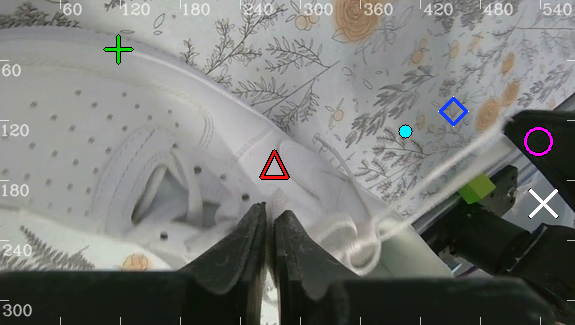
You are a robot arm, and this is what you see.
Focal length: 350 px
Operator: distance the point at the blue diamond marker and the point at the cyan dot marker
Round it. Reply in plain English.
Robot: They're about 7 centimetres apart.
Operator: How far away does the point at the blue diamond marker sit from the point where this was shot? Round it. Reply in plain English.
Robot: Approximately 35 centimetres.
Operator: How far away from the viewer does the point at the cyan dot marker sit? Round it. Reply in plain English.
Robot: It's roughly 33 centimetres from the lens.
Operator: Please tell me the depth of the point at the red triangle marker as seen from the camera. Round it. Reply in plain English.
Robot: Somewhere near 18 centimetres.
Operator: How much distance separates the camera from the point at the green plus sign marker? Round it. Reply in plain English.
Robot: It's 15 centimetres away.
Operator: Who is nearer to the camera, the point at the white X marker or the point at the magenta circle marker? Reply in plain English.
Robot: The closer one is the point at the magenta circle marker.
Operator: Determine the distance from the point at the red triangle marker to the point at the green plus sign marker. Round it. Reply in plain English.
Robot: Straight line: 9 centimetres.
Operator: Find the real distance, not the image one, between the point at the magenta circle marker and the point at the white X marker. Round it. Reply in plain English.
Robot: Straight line: 46 centimetres.
